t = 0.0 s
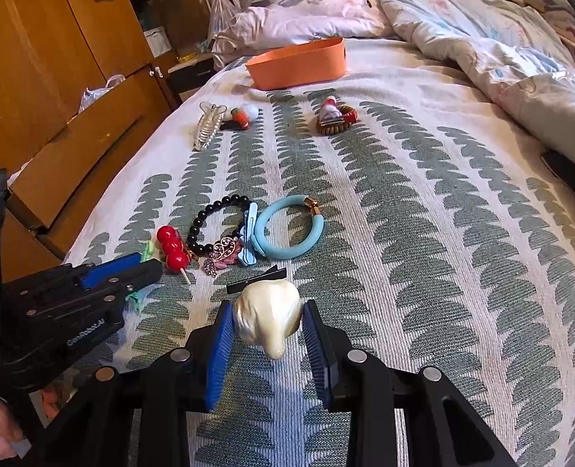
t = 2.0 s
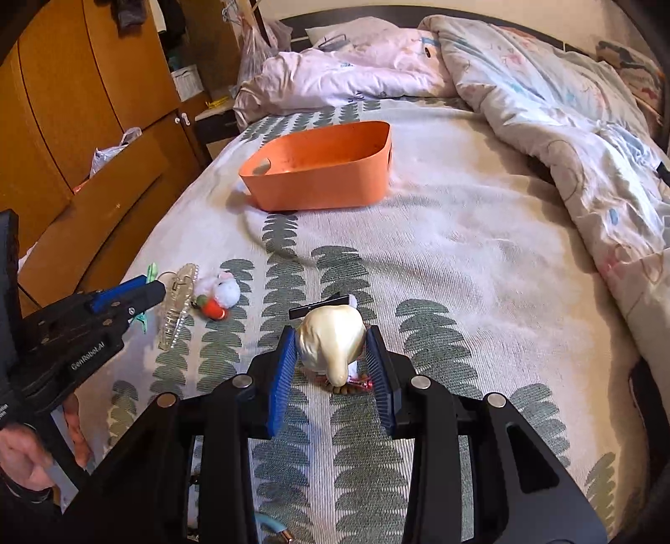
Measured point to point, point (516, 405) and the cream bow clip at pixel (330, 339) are 5.8 inches apart.
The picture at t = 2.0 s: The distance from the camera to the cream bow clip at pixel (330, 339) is 4.3 inches.
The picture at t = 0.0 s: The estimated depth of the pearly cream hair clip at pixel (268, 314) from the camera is 4.2 inches.
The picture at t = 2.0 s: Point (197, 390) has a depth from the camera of 7.7 inches.
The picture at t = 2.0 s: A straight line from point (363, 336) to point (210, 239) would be 11.3 inches long.
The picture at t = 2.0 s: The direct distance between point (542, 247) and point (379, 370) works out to 10.0 inches.
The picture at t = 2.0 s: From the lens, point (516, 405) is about 5.0 inches away.
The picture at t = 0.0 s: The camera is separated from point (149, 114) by 43.4 inches.
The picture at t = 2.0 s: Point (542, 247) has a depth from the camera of 8.3 inches.
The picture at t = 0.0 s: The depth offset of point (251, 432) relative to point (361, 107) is -7.7 inches.
